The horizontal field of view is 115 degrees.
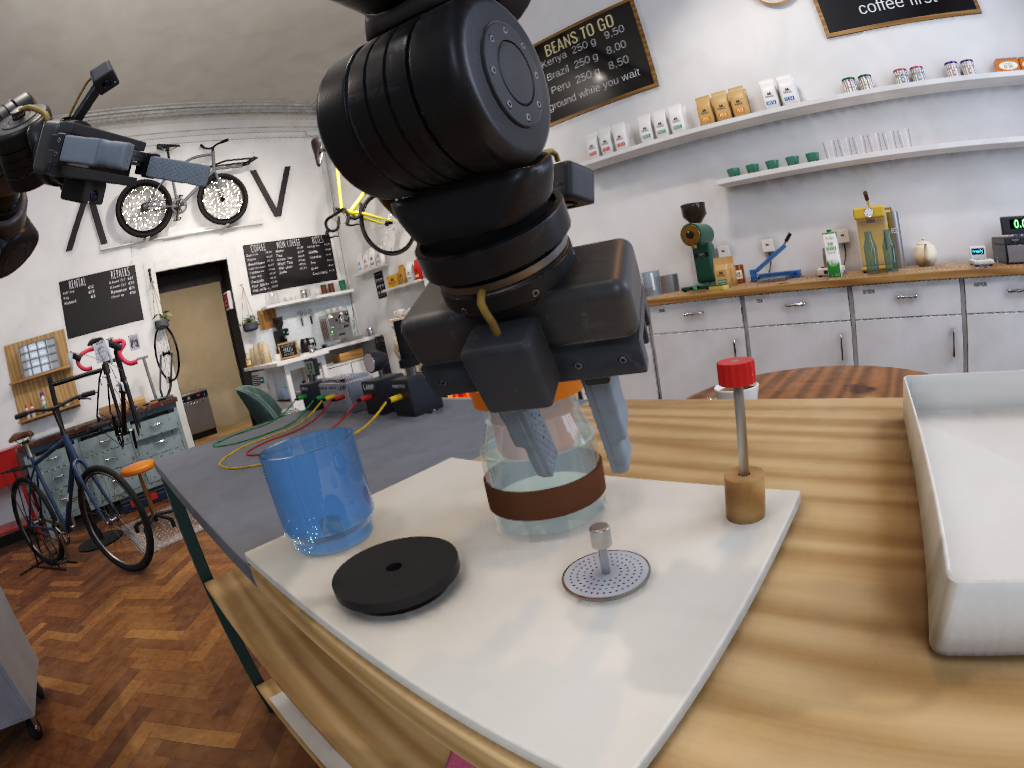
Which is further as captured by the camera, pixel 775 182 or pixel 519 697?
pixel 775 182

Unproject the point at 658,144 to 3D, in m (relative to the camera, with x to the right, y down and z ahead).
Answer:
(0.906, -1.481, 2.826)

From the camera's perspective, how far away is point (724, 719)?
191mm

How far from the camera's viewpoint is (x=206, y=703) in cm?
126.9

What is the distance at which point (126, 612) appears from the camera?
73.76 inches

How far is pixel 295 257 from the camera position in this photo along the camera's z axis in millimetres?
5355

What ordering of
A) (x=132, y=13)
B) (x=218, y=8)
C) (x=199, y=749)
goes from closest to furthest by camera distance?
1. (x=199, y=749)
2. (x=132, y=13)
3. (x=218, y=8)

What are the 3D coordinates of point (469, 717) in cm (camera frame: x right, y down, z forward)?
(-2.1, 16.8, 21.8)

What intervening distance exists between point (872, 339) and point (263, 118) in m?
6.14

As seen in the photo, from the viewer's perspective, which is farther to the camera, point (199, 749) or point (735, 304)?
point (735, 304)

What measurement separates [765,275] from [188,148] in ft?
18.32

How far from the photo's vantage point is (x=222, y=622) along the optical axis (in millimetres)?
1177

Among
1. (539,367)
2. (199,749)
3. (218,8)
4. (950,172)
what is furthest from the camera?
(218,8)

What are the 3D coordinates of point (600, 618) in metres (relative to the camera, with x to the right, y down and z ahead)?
(0.053, 0.141, 0.281)

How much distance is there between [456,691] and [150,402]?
16.753 feet

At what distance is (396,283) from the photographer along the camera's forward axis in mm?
5099

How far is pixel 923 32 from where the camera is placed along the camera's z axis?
5.358ft

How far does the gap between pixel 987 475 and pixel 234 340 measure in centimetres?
599.8

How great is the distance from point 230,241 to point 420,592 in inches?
221.62

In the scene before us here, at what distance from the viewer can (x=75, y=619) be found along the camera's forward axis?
177.9 cm

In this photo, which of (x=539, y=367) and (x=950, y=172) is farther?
(x=950, y=172)

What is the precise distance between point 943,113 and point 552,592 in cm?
310.6

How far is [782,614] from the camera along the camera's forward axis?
252 mm
